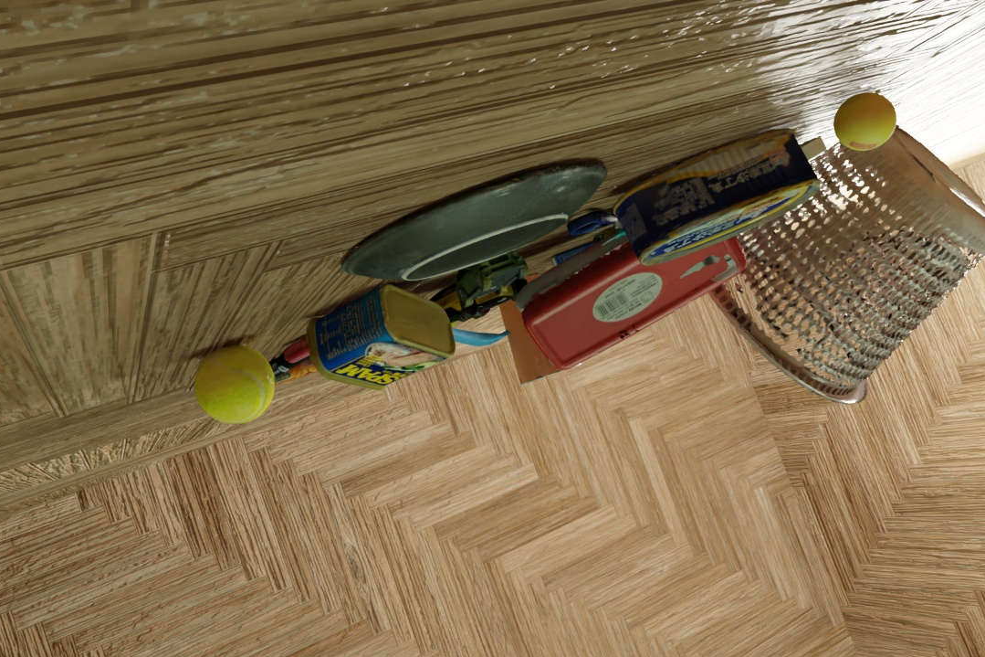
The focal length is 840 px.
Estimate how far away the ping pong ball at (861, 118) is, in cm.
59.4
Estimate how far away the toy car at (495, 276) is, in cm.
70.3
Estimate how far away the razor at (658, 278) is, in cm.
81.5
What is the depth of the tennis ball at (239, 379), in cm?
69.7
